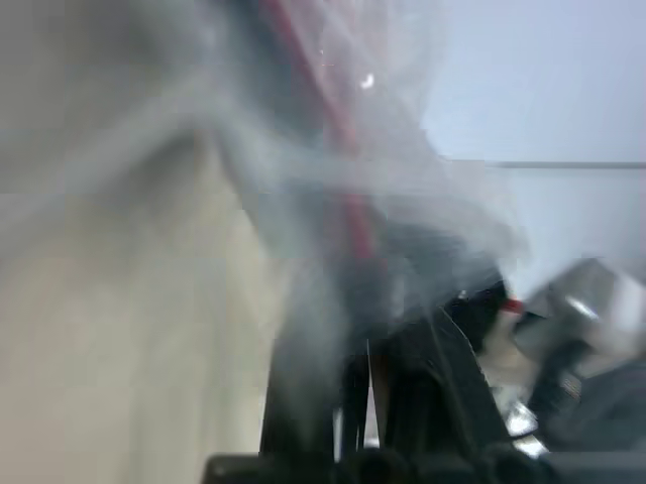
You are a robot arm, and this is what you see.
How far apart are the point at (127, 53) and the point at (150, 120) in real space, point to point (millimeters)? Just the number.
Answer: 25
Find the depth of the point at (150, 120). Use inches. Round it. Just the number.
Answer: 6
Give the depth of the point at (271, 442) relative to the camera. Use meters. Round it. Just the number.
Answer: 0.06
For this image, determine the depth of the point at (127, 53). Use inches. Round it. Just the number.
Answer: 6
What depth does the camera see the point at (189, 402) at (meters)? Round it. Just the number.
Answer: 0.16
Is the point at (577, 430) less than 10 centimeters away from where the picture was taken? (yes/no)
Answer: no
